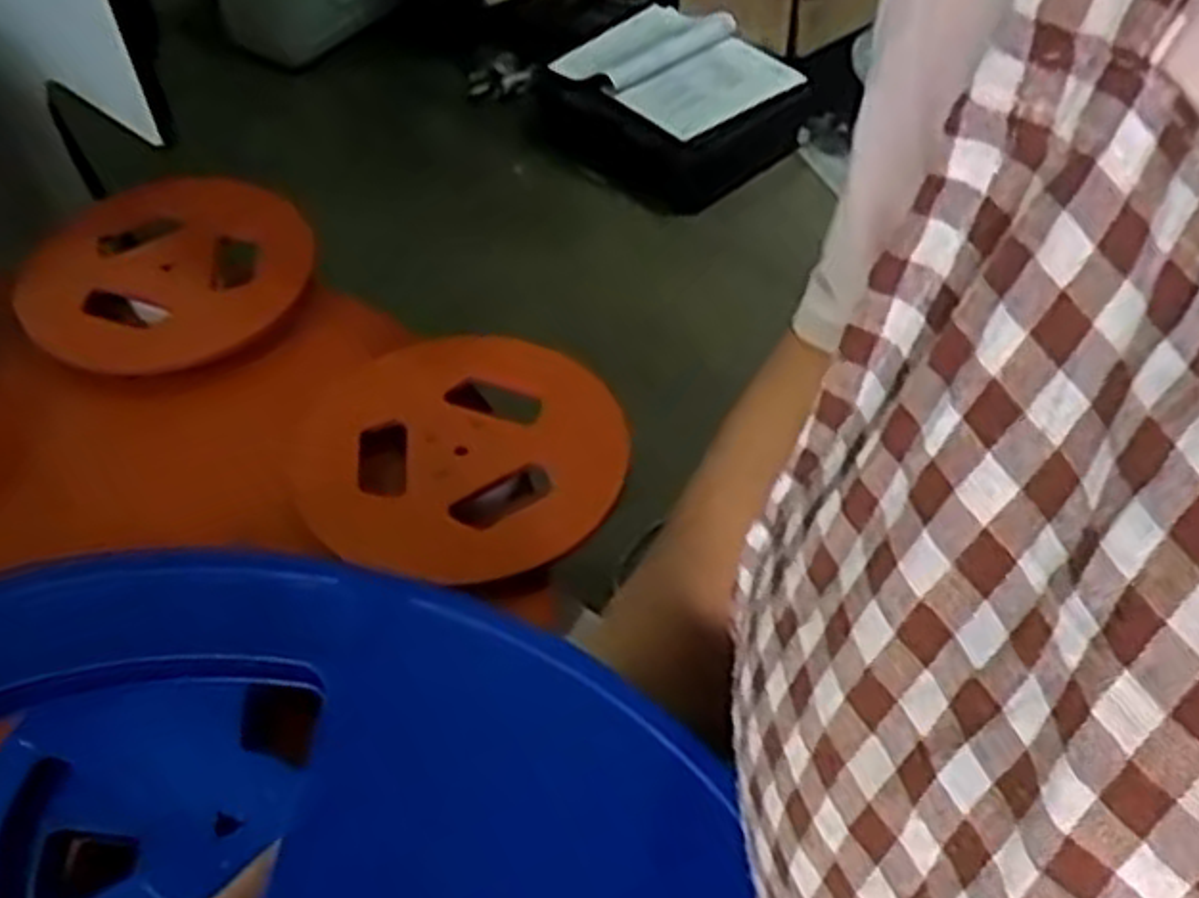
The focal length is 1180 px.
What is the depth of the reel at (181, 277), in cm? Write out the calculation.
Endpoints: (20, 326), (311, 229)
Real size ≈ 28.7 cm
Apparent size = √((311 - 20)² + (326 - 229)²) = 307 px
Distance = focal length · real size / apparent size = 1180 · 28.7 / 307 = 110.3 cm
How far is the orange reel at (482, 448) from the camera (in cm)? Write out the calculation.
Endpoints: (290, 468), (629, 466)
Real size ≈ 28.3 cm
Apparent size = √((629 - 290)² + (468 - 466)²) = 339 px
Distance = focal length · real size / apparent size = 1180 · 28.3 / 339 = 98.5 cm
